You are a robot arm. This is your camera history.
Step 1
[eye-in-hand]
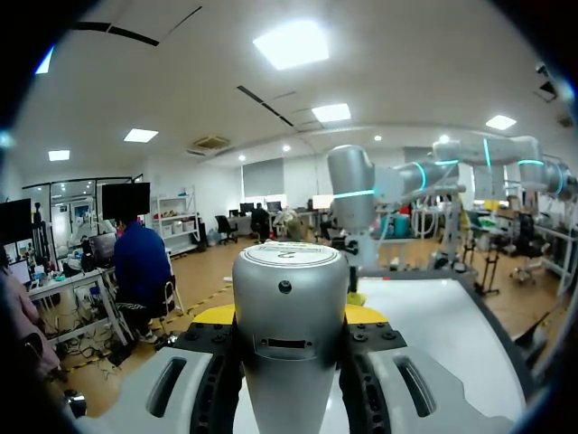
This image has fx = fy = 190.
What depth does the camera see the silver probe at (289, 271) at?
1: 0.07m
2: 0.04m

1

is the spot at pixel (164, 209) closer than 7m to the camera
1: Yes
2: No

1

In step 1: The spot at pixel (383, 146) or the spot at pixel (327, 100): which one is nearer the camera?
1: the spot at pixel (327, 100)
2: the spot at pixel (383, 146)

1

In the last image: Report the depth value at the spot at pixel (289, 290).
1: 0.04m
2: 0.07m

2

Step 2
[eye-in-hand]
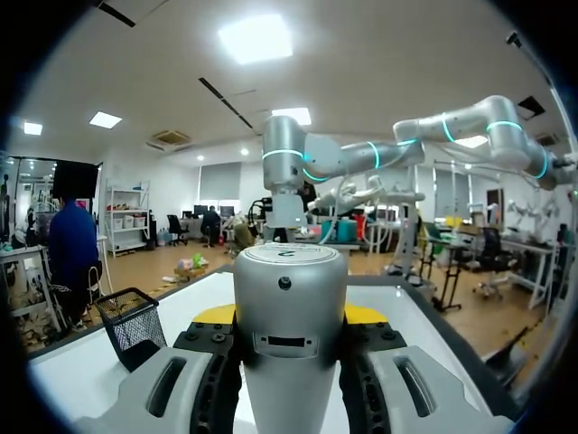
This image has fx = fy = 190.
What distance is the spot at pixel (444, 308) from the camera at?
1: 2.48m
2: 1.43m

2

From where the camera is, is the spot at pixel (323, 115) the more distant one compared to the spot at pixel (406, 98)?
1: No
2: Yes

2

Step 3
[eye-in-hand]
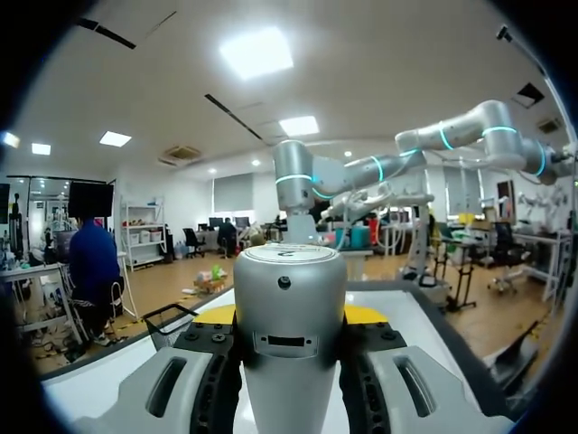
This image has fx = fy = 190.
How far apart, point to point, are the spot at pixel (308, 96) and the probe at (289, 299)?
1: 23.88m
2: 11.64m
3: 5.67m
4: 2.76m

4

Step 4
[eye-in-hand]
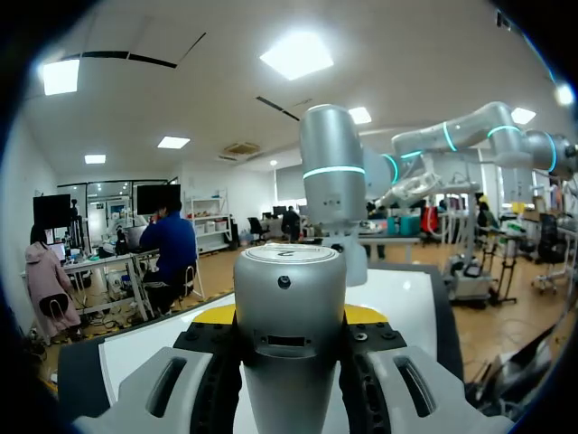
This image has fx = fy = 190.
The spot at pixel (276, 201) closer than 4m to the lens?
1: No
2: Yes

1

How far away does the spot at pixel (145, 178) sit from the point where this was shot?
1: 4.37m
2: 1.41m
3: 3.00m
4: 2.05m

1

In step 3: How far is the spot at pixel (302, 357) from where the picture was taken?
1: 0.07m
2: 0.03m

1

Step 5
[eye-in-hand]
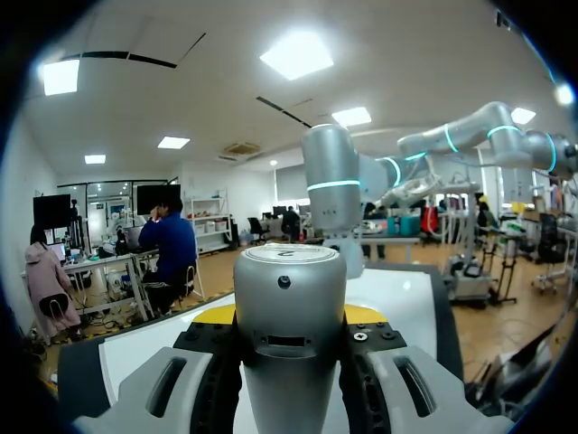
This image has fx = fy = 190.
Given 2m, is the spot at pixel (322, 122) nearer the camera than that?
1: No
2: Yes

1

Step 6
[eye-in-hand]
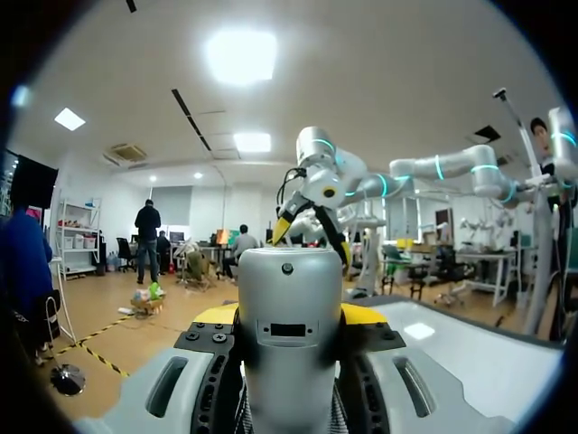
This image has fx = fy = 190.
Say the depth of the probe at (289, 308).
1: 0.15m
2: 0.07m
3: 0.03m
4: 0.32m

2

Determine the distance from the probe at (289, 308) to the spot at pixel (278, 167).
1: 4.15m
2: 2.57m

1

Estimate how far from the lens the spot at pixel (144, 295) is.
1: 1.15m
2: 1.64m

2

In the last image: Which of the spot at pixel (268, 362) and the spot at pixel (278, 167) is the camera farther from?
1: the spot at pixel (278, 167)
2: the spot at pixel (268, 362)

1

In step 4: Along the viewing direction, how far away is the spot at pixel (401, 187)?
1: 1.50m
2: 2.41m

1

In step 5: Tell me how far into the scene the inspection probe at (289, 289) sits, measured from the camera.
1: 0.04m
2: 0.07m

2

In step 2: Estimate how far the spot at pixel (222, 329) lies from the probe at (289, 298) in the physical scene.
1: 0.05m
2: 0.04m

2

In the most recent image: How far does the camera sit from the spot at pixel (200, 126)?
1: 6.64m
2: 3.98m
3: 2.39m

3

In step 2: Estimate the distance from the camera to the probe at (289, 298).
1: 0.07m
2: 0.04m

1

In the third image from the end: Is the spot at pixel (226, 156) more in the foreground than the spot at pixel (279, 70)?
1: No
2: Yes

1

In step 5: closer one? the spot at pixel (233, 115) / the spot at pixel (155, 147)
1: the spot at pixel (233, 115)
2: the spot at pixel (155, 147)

1

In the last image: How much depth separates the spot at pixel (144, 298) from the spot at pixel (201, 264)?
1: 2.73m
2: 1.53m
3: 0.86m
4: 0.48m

2

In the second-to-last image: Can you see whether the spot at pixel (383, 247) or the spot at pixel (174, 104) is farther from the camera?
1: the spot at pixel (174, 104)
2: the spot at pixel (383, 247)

2

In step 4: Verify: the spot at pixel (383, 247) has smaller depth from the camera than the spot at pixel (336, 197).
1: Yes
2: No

2

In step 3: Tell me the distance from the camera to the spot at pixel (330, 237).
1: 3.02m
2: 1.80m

2

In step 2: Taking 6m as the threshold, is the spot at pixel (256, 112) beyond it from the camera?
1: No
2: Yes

1

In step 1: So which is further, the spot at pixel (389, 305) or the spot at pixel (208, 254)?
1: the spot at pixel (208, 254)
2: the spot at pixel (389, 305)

1

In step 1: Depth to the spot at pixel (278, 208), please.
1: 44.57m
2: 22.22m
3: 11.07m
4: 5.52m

4

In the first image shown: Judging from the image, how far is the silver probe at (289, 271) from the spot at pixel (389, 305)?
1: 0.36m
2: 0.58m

2

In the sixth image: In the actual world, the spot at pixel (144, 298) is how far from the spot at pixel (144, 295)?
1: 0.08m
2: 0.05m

2

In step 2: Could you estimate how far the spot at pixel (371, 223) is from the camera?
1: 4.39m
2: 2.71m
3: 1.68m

1

